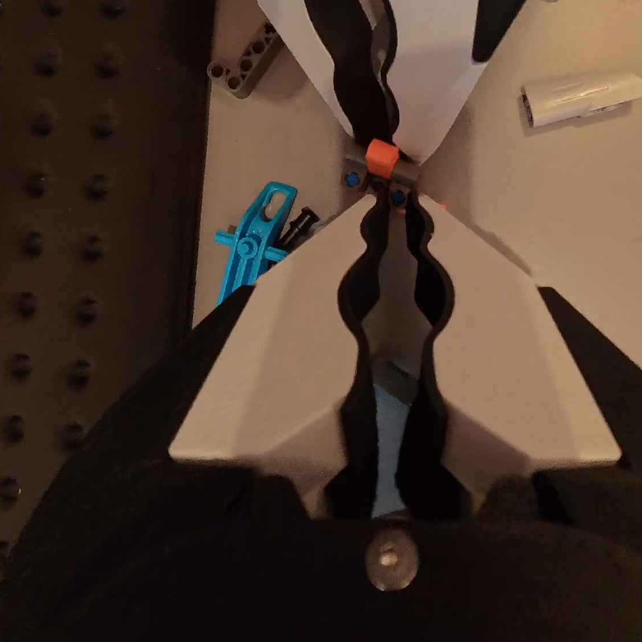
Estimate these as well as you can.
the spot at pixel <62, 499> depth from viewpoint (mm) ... 70
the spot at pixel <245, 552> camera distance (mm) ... 57
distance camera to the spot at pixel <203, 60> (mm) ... 170
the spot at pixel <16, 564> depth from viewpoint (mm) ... 66
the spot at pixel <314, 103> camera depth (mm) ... 166
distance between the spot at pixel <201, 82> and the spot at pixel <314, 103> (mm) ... 43
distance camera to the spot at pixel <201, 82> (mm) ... 171
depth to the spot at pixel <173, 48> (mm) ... 162
